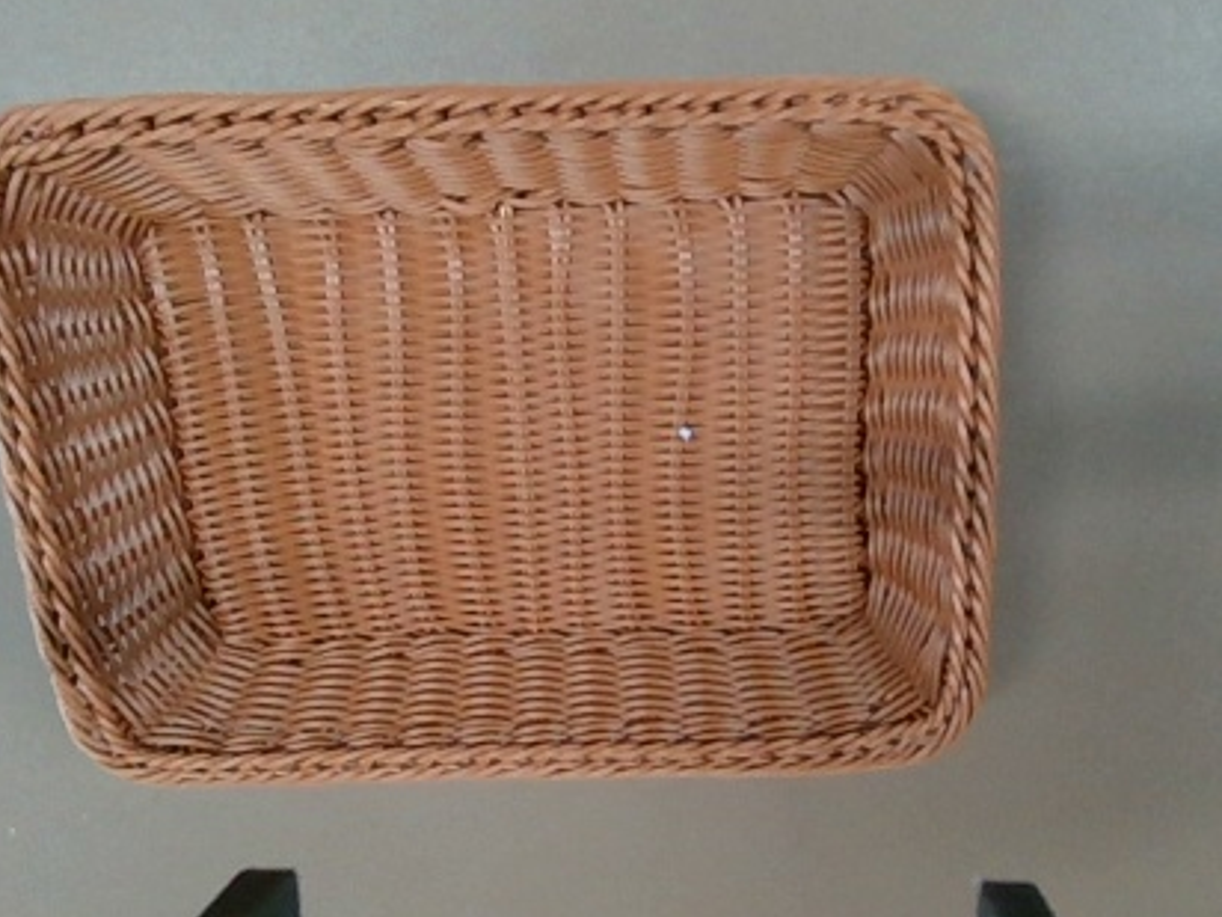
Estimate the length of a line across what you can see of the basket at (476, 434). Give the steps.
Actual span ≈ 24.3 cm
Edges: (471, 91), (487, 773)
Span in the image = √((487 − 471)² + (773 − 91)²) = 682 px
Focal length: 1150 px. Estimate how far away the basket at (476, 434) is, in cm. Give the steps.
Distance = focal length × actual span / span in the image = 1150 × 24.3 / 682 = 41.0 cm
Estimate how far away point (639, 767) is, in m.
0.436
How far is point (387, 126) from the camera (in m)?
0.372
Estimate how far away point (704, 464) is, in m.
0.458
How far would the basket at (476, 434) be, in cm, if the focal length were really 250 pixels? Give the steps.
Distance = focal length × actual span / span in the image = 250 × 24.3 / 682 = 8.9 cm
